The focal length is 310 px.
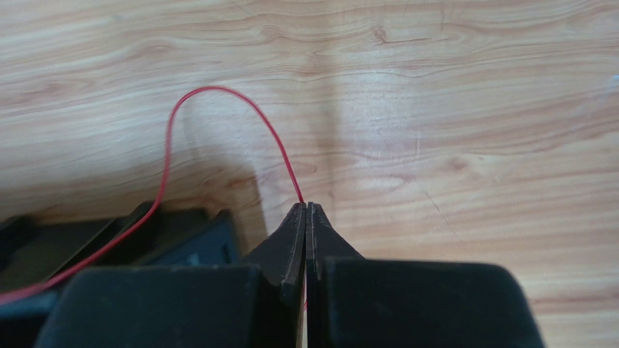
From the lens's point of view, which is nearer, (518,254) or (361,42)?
(361,42)

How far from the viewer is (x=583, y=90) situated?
0.156 m

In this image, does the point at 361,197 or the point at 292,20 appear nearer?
the point at 292,20

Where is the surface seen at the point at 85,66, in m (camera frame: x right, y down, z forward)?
(-0.115, -0.055, 0.161)

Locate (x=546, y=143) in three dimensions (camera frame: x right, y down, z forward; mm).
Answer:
(132, -16, 168)

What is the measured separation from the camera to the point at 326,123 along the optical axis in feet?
0.554

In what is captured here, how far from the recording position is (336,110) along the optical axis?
0.166m

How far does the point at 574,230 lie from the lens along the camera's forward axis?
19.1 cm

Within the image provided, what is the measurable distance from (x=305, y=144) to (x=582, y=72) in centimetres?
14.3

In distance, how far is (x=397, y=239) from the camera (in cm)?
19.9

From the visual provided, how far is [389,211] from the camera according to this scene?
0.191m

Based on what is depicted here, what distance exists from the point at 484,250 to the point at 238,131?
0.172 m

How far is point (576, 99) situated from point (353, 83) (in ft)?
0.376

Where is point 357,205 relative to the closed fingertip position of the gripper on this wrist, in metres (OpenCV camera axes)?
(0.032, 0.002, 0.040)

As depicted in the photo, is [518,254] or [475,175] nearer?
[475,175]

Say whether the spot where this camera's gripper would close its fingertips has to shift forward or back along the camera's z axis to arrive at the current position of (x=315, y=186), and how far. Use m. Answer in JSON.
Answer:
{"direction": "forward", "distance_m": 0.036}

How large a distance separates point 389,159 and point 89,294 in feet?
0.529

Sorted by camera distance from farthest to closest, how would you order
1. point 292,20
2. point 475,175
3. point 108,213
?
1. point 108,213
2. point 475,175
3. point 292,20

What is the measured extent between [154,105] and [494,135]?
0.185m

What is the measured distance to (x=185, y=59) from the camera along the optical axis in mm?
158

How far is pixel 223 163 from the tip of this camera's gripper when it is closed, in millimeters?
61

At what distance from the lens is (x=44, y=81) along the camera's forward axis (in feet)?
0.542

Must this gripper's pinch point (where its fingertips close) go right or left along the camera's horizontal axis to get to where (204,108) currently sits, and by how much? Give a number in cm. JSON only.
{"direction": "left", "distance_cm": 5.4}

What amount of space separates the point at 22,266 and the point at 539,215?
288mm

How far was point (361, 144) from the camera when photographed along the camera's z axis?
17.3 cm

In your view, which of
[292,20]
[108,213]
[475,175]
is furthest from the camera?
[108,213]

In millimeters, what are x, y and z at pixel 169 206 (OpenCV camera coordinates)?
(-85, 21, 194)
